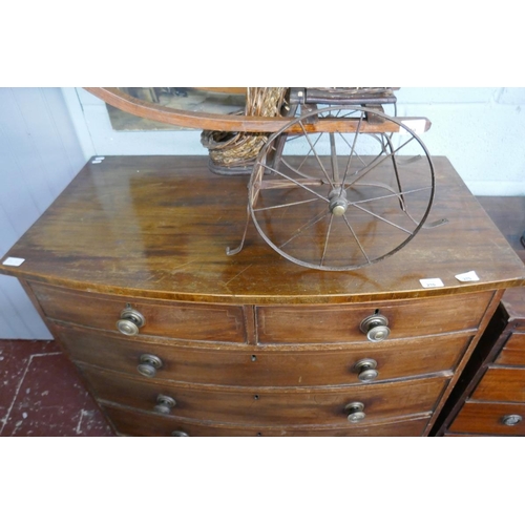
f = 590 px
Tell me the distance from the camera to the metal wheel rim @ (265, 167). Give it in cm. Tell me briefly.
Answer: The depth is 127 cm.
hey which is further back, the drawer front @ (264, 359) or pixel (509, 116)
Tell me briefly.
Answer: Pixel (509, 116) is the more distant one.
Tell me the distance from the camera to pixel (290, 291). Give it in cm. Tell me briefly.
Answer: Depth: 120 cm.
What's the range from the camera to pixel (322, 358), in cm? Tell me briefly.
Answer: 135 cm.
Checking: how far is the metal wheel rim @ (265, 167) from the drawer front @ (264, 359), in cm? Tell me briefly.
Answer: My estimate is 43 cm.
